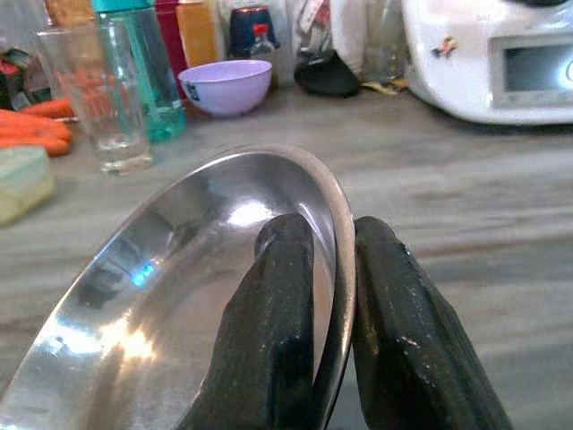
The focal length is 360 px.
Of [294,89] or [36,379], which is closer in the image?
[36,379]

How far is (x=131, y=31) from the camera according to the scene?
16.38 inches

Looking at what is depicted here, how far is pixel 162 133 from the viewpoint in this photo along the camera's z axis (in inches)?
18.62

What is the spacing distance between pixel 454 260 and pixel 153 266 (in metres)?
0.18

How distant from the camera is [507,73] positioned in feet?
1.26

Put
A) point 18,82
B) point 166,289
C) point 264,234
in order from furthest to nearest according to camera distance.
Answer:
point 18,82
point 166,289
point 264,234

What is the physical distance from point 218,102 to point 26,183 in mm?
259

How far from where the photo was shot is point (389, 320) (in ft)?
0.21

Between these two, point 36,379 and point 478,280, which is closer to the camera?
point 36,379

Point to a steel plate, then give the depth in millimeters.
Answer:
[189,270], 181 millimeters

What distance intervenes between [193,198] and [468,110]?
1.083 ft

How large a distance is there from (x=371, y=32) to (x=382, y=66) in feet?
0.19

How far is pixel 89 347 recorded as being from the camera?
0.560 ft

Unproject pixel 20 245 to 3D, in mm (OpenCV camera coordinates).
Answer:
(-225, 30, 306)

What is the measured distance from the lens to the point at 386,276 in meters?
0.07

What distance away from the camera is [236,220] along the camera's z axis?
0.18 meters

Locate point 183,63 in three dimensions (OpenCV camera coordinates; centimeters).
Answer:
(-17.1, -23.9, 59.6)

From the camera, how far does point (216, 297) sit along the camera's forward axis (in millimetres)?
165
